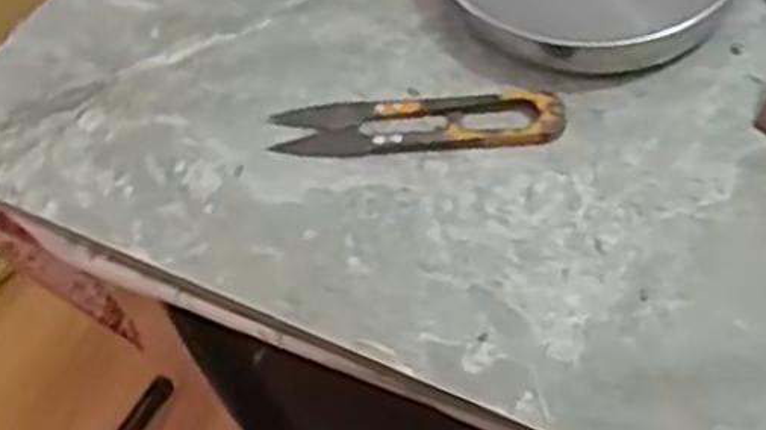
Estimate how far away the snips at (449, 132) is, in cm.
42.9
